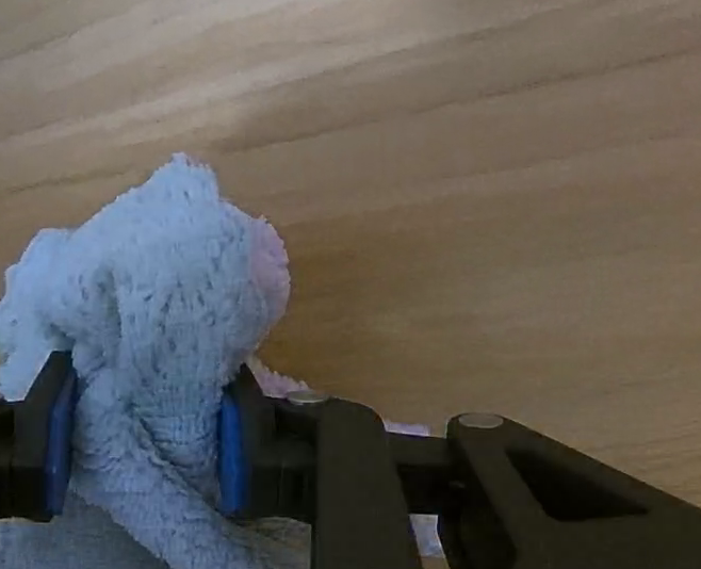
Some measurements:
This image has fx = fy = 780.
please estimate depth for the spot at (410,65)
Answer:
~21.2 cm
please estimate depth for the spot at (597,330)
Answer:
~18.7 cm
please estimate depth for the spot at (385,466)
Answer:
~8.6 cm
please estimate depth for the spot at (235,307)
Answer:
~12.1 cm
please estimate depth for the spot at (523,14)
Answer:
~19.8 cm
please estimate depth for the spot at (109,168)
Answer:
~25.9 cm
